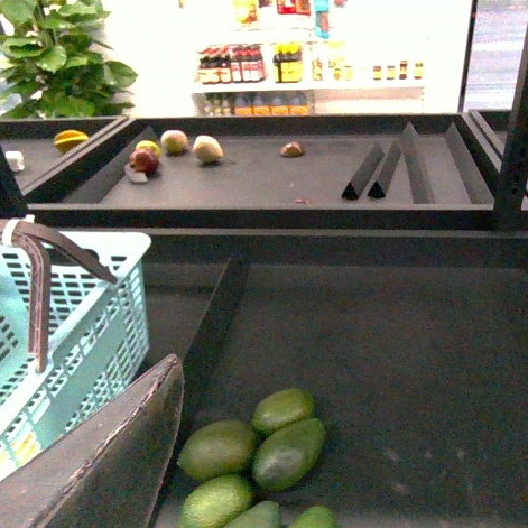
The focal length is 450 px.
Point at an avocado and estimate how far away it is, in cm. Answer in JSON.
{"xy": [287, 454], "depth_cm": 49.9}
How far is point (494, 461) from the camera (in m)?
0.53
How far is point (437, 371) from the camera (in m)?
0.65
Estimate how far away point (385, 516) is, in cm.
47.5
